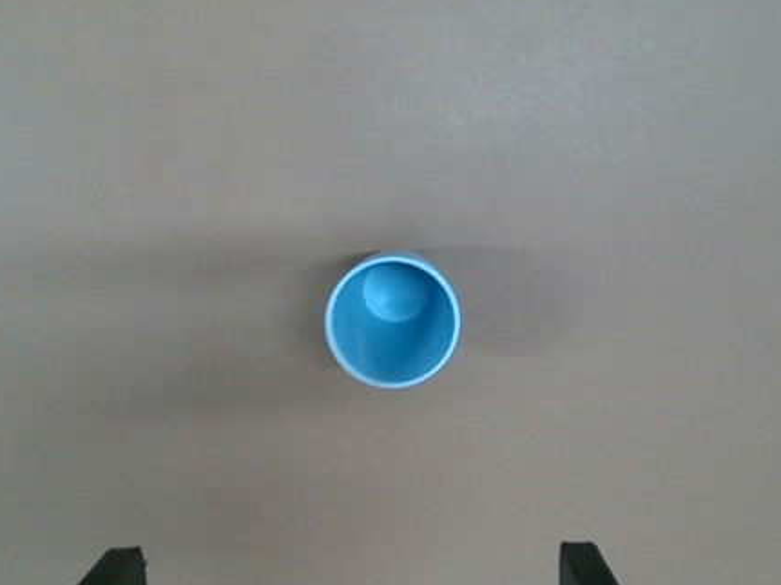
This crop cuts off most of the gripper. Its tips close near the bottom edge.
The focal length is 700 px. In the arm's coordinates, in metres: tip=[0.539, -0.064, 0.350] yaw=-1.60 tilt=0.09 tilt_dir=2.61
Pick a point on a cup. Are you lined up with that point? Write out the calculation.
Cup: pixel (392, 308)
Spot straight below the gripper: (399, 294)
Error right in the image ≈ -0.005 m
Error up in the image ≈ -0.010 m
Image right, in the arm's axes = (cos(yaw), sin(yaw)) = (cos(-1.60), sin(-1.60)) = (-0.029, -1.000)
Image up, in the arm's axes = (-sin(yaw), cos(yaw)) = (1.000, -0.029)
Move = error right × image right + error up × image up = -0.005 × (-0.029, -1.000) + (-0.010) × (1.000, -0.029) = (-0.010, 0.005) m
Goal = tip + move = (0.539, -0.064) + (-0.010, 0.005) = (0.529, -0.059) m
Length of the move = √((-0.010)² + 0.005²) = 0.011 m
Lined up (within 0.02 m)? 0.011 < 0.02, so yes
